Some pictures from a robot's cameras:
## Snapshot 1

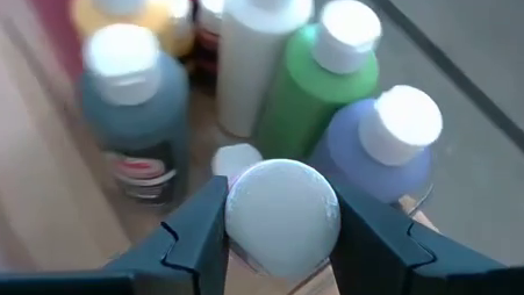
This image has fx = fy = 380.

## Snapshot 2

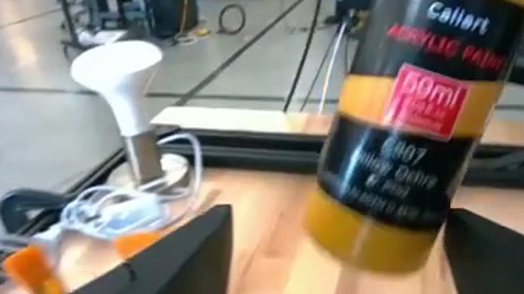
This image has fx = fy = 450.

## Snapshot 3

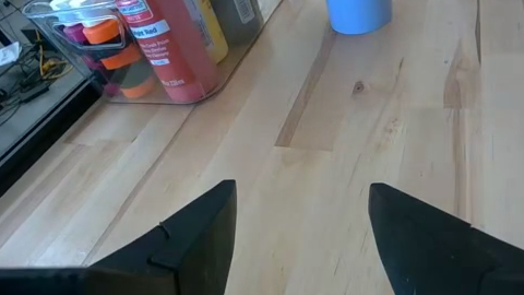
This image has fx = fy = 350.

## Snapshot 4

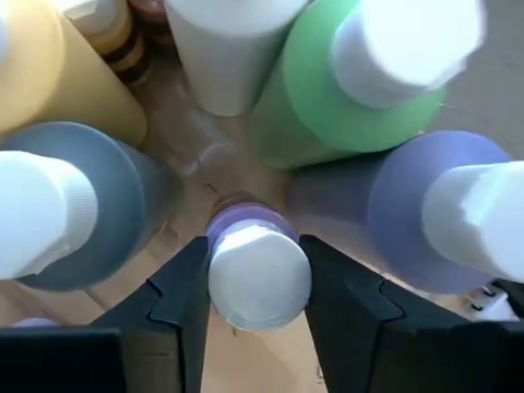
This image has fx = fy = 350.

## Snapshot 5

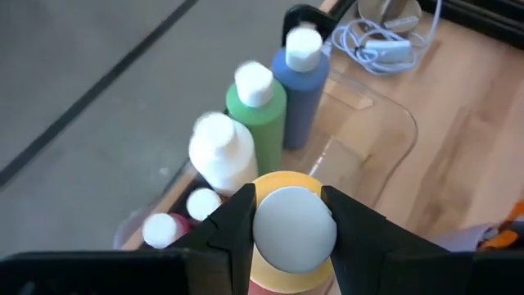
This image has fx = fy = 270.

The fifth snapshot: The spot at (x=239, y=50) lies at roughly 1.510 meters from the camera.
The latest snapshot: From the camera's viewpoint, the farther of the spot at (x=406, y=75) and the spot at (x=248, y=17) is the spot at (x=248, y=17).
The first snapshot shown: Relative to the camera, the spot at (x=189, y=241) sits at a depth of 0.068 meters.
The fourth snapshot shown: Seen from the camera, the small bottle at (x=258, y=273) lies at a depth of 0.091 meters.
